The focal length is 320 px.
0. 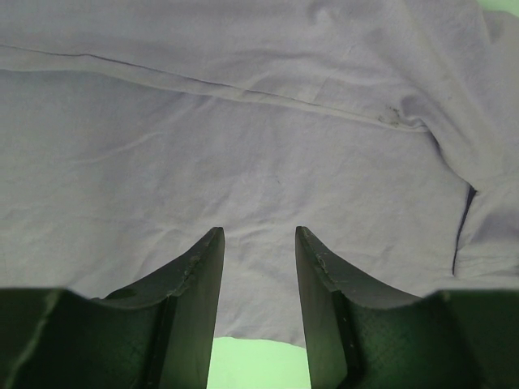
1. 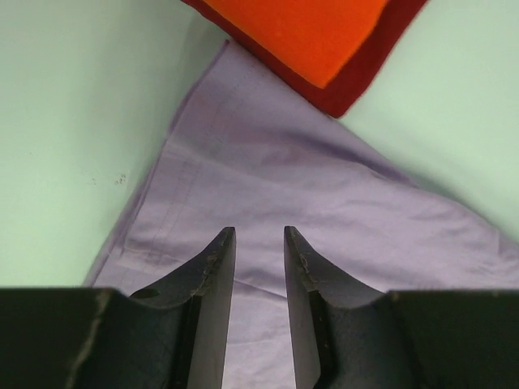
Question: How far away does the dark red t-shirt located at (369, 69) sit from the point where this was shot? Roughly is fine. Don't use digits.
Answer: fourteen centimetres

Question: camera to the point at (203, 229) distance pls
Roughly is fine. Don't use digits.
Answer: nineteen centimetres

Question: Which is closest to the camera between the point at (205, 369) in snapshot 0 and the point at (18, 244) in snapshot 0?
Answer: the point at (205, 369) in snapshot 0

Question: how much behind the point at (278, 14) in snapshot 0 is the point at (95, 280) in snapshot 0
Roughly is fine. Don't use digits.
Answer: five centimetres

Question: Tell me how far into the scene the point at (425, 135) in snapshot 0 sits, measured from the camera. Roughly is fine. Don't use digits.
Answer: twenty-five centimetres

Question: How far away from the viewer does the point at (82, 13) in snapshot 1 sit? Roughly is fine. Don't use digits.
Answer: fourteen centimetres

